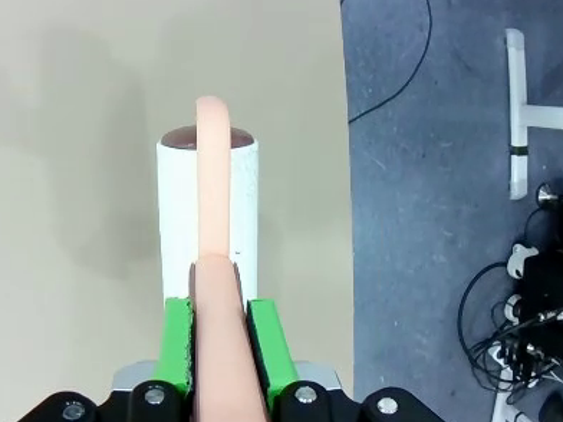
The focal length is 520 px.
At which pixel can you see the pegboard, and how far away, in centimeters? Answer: No pegboard in view, so I can't say.
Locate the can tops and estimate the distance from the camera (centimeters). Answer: The camera can't see the can tops from here.
The lint roller at pixel [200, 194] is less than 10 cm from camera, true? (Y/N) Answer: N.
I want to know how far point [385, 306] is from the camera. Answer: It's 138.6 cm away.
For this image, determine the depth of point [55, 111]. Answer: Around 28.5 cm.
